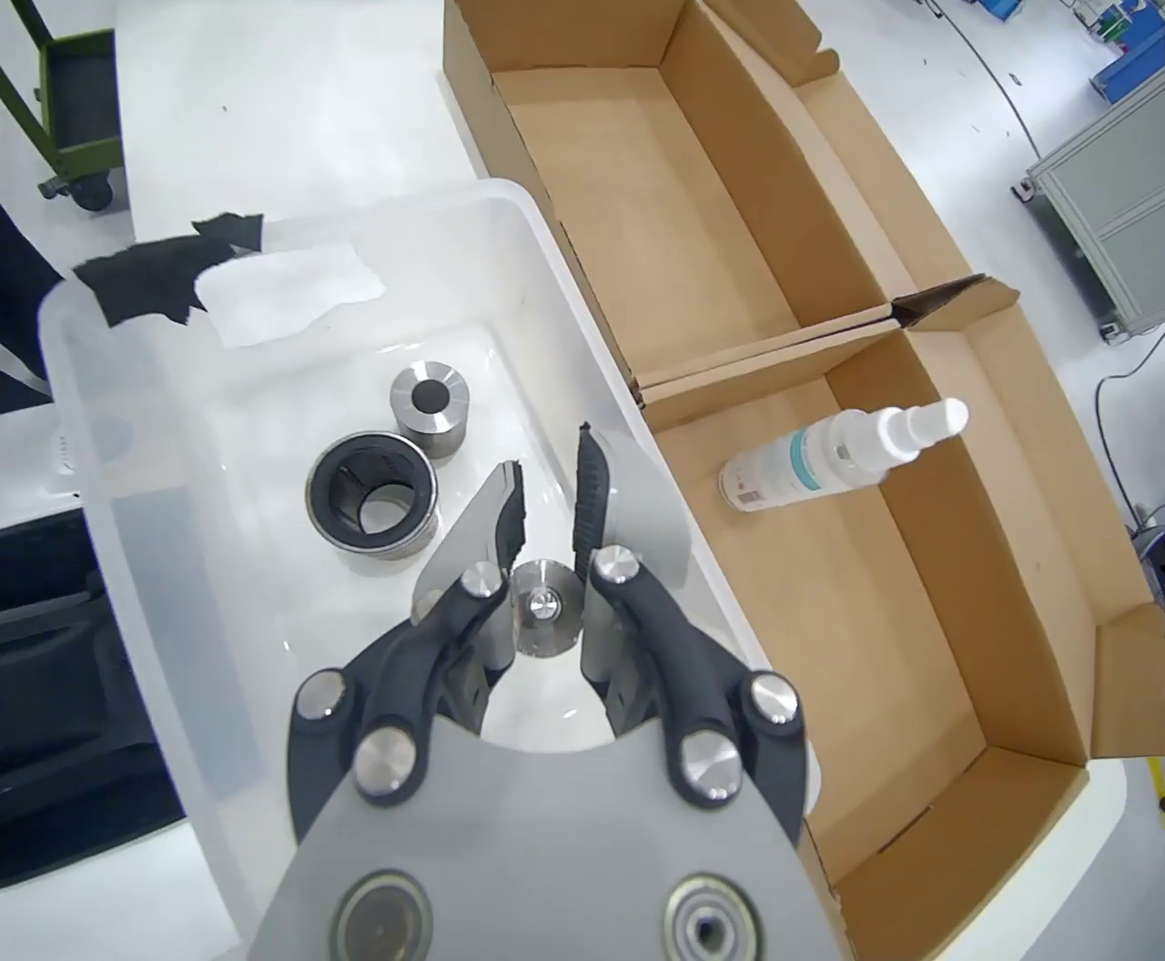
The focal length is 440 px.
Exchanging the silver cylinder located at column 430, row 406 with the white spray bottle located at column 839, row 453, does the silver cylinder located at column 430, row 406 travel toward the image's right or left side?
right
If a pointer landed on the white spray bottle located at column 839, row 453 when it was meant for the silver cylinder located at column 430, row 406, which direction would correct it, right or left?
left
